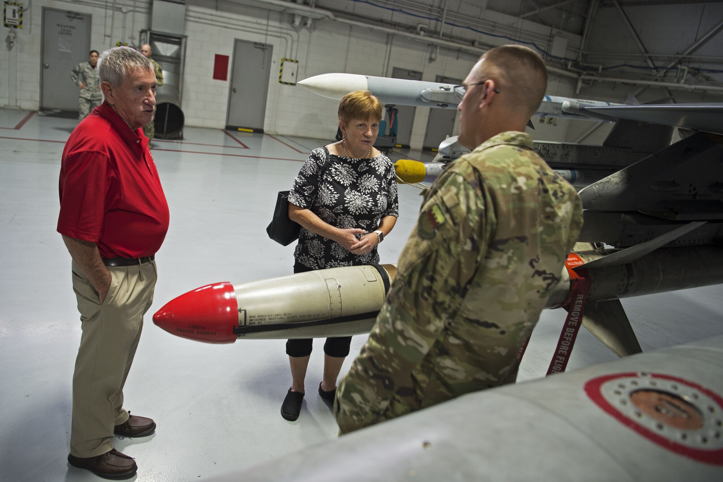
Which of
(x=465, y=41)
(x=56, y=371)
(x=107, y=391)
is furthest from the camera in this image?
(x=465, y=41)

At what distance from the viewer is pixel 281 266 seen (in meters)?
4.80

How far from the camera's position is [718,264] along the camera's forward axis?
3766 millimetres

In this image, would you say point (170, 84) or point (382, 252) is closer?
point (382, 252)

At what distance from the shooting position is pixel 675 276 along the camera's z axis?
3484mm

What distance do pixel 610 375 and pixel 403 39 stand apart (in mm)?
15160

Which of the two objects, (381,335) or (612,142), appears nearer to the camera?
(381,335)

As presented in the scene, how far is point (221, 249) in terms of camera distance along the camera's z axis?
16.0ft

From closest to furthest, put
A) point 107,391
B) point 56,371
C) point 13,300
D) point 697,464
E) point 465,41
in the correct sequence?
point 697,464 → point 107,391 → point 56,371 → point 13,300 → point 465,41

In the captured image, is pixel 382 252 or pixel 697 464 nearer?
pixel 697 464

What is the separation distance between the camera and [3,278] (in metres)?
3.69

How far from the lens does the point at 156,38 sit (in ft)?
36.3

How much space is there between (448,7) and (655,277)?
13853 millimetres

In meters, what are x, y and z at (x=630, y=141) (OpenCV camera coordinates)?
(2.80, -1.04, 4.98)

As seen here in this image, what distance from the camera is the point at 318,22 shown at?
545 inches

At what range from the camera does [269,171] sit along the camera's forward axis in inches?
354

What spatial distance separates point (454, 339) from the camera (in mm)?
1292

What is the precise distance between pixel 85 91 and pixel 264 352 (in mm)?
9445

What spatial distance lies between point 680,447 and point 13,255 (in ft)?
15.6

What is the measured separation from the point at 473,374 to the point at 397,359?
0.22 metres

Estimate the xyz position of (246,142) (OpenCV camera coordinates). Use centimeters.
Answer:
(-289, -246, 1204)

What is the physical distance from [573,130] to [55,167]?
1786 cm

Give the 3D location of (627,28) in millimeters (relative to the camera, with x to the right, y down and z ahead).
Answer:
(8902, -7132, 16078)
